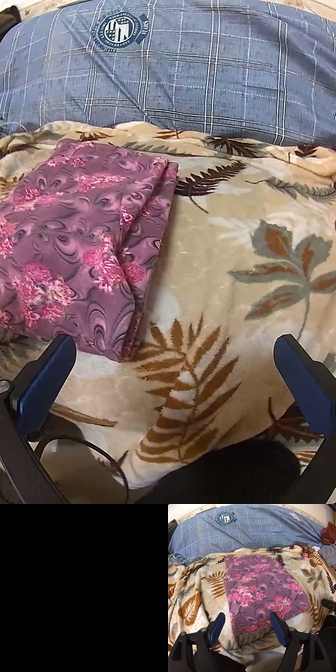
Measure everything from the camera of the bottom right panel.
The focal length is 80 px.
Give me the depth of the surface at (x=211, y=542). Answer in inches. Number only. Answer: 14.4
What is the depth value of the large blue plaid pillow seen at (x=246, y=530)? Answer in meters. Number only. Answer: 0.374
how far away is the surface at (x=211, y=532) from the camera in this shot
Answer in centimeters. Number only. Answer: 34.4
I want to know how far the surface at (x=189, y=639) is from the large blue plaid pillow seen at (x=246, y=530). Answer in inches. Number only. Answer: 20.0
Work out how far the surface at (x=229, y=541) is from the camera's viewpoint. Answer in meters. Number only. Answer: 0.385
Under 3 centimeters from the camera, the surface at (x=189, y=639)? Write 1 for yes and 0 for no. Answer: 0
